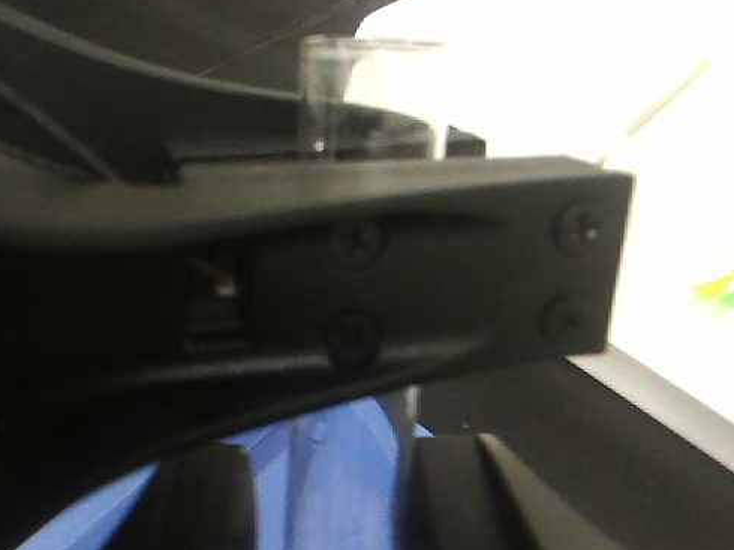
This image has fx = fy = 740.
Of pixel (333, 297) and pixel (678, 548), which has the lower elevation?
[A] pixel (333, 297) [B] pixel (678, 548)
[B] pixel (678, 548)
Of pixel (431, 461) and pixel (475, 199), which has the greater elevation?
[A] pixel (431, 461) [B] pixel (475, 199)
[B] pixel (475, 199)
